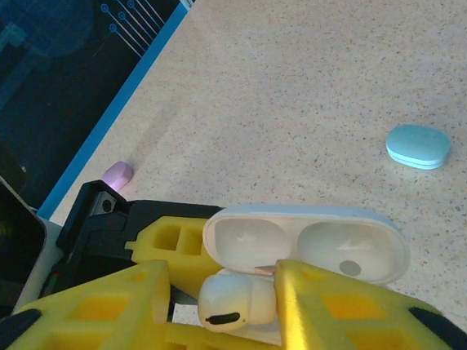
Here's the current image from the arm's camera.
Operator: Answer with one object name: which is farther from the gripper's fingertips, the white charging case at column 350, row 241 or the white earbud?
Robot: white charging case
Operator: Without moving the pale blue oval case at column 417, row 146, would the gripper need to be moved left to get in line with it? Return a boolean.
Robot: False
Operator: If someone dragged the white charging case at column 350, row 241 to the pale blue oval case at column 417, row 146, would that drag bring the object closer to the camera or farther from it?
Robot: farther
Operator: Answer up or down. In the frame, which way is the pale blue oval case at column 417, row 146 from the white earbud?
Robot: up
